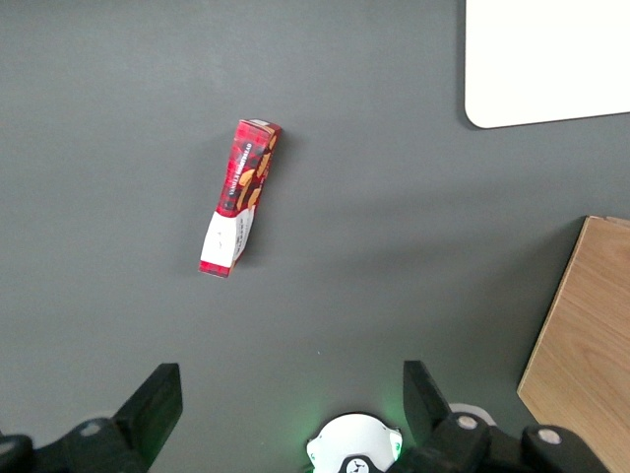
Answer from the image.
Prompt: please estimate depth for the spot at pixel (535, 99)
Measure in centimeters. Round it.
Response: 54

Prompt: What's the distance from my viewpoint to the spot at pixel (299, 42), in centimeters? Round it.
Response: 52

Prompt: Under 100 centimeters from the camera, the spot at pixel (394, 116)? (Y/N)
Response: Y

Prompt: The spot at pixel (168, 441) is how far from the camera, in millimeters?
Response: 717

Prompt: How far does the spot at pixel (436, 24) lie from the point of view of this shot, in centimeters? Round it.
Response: 52

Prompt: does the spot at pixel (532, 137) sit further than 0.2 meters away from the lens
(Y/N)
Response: Y

